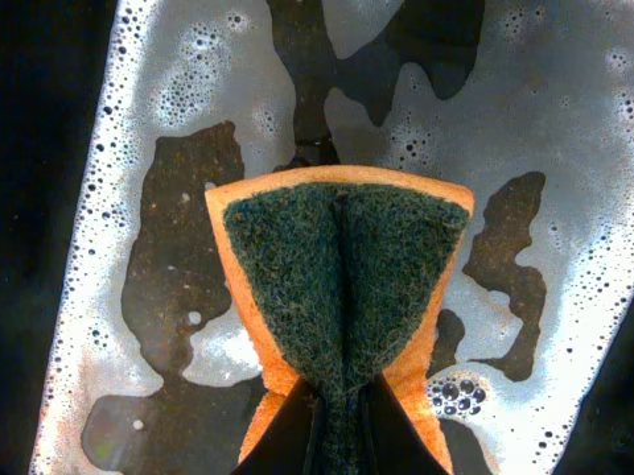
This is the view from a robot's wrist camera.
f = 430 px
Given pixel (538, 296) and pixel (237, 231), the farther one from the lens is pixel (538, 296).
Between pixel (480, 49) and pixel (229, 447), the nearer to the camera turns out to be pixel (480, 49).
The distance between the lens and pixel (484, 226) is 5 inches.
The segment joining pixel (484, 226) and pixel (237, 231) has a length of 3 inches.
